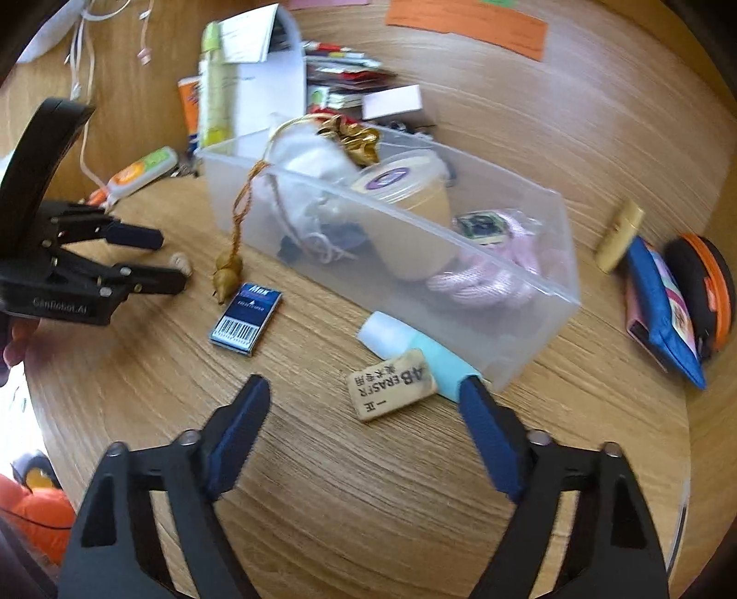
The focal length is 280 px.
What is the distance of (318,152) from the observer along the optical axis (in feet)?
0.567

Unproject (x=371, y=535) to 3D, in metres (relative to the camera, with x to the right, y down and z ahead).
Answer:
(0.003, 0.098, 0.092)

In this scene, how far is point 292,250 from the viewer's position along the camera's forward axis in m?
0.182

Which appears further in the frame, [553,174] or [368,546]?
[553,174]

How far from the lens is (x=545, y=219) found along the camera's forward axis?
20.2 centimetres

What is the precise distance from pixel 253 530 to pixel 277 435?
49mm

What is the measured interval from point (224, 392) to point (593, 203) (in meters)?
0.436

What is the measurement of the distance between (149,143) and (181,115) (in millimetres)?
68

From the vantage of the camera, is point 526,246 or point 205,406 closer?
point 205,406

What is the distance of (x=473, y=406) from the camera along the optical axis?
0.094 meters

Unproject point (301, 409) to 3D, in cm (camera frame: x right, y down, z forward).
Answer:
(-3.1, 5.1, 13.1)

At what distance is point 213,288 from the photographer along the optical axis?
0.176 m

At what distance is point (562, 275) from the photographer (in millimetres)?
115

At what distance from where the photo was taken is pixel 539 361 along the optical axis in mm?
167

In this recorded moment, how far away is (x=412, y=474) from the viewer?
11.4 centimetres

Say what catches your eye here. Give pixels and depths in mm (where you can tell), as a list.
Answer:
- gold gourd charm (227, 272): 166 mm
- teal tube (415, 342): 148 mm
- tan eraser (392, 390): 128 mm
- clear plastic box (521, 318)
- blue Max box (247, 314): 156 mm
- blue pouch (663, 304)

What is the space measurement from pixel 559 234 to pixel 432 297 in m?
0.099

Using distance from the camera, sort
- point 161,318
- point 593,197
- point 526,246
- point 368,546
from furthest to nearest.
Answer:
point 593,197 → point 526,246 → point 161,318 → point 368,546
